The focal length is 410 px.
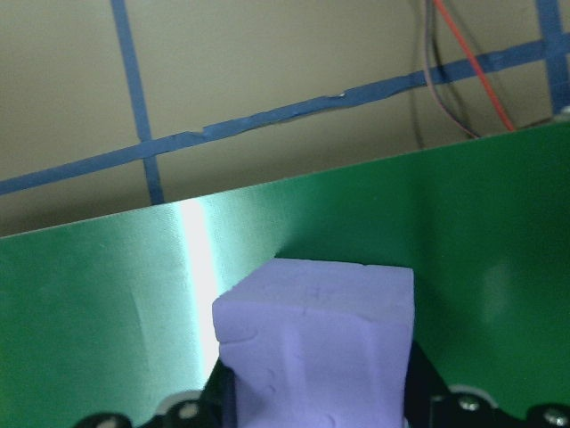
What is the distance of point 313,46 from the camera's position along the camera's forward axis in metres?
0.23

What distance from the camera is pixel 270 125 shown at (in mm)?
243

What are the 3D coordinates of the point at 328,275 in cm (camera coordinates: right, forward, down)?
(1.5, 15.4, 2.3)

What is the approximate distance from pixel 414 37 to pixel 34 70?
0.25m

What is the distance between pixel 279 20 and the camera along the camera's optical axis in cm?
23.5

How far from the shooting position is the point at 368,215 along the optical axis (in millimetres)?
166

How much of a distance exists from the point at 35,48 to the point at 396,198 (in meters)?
0.27

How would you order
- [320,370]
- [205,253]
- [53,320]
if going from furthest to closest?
[53,320], [205,253], [320,370]

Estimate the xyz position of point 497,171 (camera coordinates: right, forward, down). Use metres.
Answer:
(0.078, 0.154, -0.016)

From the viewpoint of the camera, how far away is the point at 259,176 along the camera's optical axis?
247 mm

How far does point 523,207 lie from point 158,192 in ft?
0.67

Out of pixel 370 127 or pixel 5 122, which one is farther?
pixel 5 122

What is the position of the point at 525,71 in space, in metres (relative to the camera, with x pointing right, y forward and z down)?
(0.120, 0.207, -0.072)

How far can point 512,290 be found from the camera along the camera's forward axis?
15.8cm

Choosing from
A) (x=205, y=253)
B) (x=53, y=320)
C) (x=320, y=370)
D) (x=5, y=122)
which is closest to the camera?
(x=320, y=370)

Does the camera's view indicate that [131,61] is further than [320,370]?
Yes

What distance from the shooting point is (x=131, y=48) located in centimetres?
26.0

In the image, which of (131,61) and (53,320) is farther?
(131,61)

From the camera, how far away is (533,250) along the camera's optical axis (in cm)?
15.5

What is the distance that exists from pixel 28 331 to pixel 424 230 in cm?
20.3

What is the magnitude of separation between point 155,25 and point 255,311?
0.21m

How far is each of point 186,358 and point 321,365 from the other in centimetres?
9.3

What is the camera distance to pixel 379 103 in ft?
0.74
